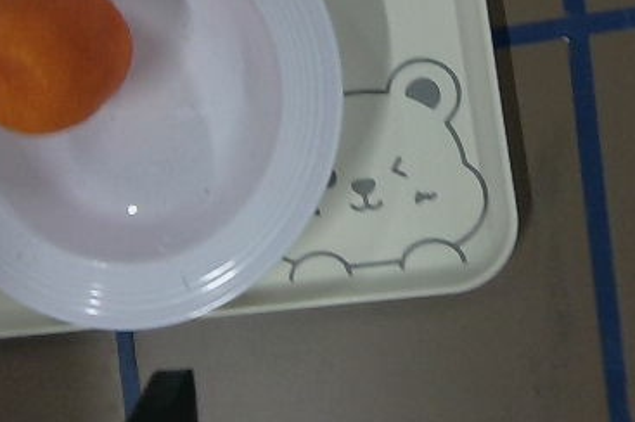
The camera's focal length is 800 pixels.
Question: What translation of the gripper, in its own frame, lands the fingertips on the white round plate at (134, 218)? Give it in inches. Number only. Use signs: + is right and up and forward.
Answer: -5.4, -1.3, +9.7

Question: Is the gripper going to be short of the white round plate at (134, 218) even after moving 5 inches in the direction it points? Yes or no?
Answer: Yes.

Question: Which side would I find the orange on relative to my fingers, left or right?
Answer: left

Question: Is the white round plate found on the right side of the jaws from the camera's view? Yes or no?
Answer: No.

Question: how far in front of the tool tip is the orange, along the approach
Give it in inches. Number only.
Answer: 7.3

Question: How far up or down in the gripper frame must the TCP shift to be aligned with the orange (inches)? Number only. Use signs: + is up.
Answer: +2.1

